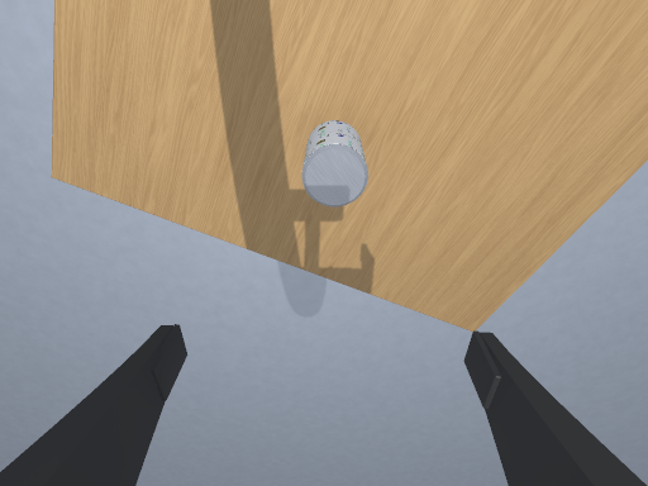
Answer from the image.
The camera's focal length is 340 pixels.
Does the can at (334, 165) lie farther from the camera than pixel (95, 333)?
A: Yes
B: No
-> B
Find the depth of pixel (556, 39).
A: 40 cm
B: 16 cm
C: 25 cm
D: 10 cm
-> A
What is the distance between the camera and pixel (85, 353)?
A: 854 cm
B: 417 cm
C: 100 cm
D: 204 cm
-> D
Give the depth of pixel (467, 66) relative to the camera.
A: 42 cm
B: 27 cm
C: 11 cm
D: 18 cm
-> A
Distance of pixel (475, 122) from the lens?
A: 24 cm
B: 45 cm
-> B
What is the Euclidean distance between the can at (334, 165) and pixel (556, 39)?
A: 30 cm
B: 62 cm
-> A
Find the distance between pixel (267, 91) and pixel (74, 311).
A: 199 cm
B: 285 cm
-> A
